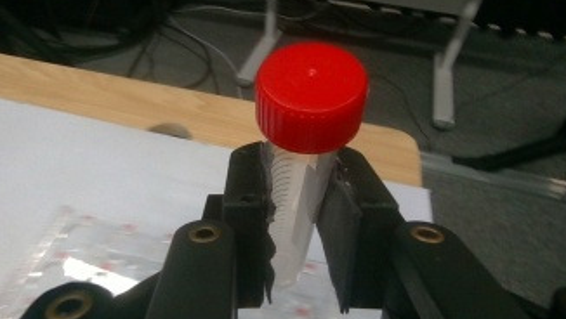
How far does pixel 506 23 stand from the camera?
185.4 centimetres

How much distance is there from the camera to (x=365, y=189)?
7.7cm

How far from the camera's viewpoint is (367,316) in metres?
0.25

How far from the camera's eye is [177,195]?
11.90 inches

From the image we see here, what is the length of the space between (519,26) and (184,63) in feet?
5.16

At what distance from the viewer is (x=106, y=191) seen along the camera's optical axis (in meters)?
0.30

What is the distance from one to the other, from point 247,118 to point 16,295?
0.903ft

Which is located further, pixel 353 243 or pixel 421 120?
pixel 421 120

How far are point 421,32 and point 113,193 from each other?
1875 mm

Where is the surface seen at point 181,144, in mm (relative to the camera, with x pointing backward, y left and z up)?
(-342, 94, 14)

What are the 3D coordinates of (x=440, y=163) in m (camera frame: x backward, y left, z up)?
(-1.237, -0.497, -0.013)

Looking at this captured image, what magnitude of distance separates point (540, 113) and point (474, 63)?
1.185 feet

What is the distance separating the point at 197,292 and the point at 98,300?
0.02 meters

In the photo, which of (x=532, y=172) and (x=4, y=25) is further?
(x=4, y=25)

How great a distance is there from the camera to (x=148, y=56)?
1569 mm

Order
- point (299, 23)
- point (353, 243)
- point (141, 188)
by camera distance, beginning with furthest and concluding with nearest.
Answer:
point (299, 23)
point (141, 188)
point (353, 243)

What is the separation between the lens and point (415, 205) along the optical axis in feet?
1.03

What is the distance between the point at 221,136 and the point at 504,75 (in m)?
1.64

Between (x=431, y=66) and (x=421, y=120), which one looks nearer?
(x=421, y=120)

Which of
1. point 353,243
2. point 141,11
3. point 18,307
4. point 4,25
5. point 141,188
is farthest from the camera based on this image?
point 141,11

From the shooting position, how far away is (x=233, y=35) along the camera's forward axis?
68.32 inches

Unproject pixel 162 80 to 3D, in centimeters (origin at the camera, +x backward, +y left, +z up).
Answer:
(-144.9, 47.5, 31.1)

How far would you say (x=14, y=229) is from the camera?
0.875 ft
